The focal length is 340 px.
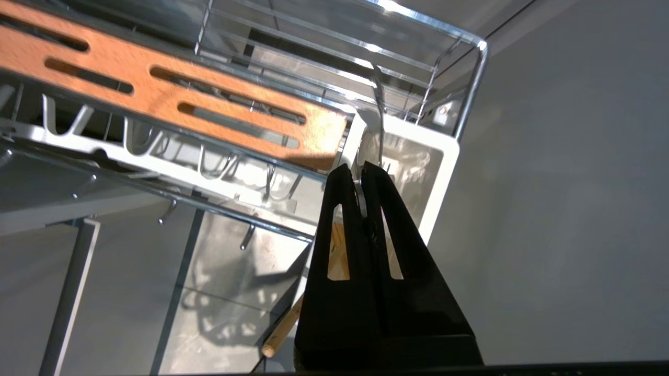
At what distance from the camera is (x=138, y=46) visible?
23.9 cm

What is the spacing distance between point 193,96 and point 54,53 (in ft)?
0.333

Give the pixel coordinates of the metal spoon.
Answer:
(358, 195)

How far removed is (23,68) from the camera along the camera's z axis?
0.243 m

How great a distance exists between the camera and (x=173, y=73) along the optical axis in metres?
0.246

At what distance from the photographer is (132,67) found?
243 millimetres

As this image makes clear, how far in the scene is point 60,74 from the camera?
245 mm

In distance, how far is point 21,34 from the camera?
0.781 feet

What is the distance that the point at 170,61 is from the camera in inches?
9.48

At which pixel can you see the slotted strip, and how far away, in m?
(172,94), 0.247 m

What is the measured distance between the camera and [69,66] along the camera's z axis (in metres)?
0.249

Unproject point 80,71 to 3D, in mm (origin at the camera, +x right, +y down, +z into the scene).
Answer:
(-189, -90, 251)

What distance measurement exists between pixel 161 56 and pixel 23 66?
0.329ft

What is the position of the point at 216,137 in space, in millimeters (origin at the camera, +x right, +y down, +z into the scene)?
(-87, -41, 252)

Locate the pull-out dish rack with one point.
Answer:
(477, 70)
